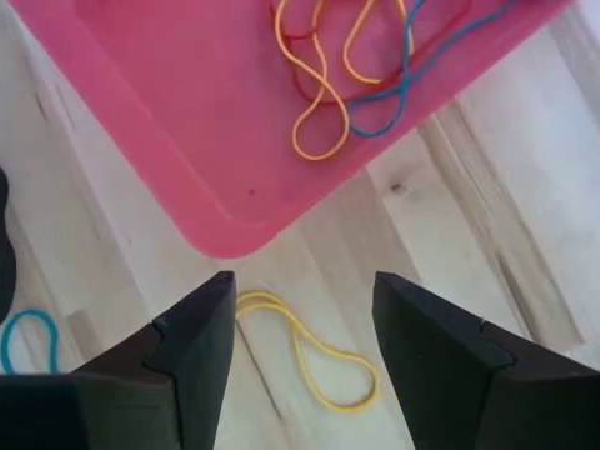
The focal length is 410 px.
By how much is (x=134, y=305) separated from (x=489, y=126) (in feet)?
0.670

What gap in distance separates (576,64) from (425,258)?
123 millimetres

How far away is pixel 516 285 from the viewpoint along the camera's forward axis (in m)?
0.210

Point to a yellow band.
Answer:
[306,346]

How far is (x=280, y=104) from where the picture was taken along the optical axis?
0.687 ft

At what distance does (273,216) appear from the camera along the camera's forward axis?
0.208m

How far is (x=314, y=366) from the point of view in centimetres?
20.9

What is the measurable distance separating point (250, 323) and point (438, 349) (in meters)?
0.145

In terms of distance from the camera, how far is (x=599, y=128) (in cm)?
21.1

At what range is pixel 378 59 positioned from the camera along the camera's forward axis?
0.686 feet

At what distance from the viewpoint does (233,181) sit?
0.209 m

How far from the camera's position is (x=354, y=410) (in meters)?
0.207

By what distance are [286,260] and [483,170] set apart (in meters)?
0.109

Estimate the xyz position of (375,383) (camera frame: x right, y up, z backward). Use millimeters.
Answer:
(38, -80, -208)

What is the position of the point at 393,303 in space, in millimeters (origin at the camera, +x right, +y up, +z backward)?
(21, -18, -94)
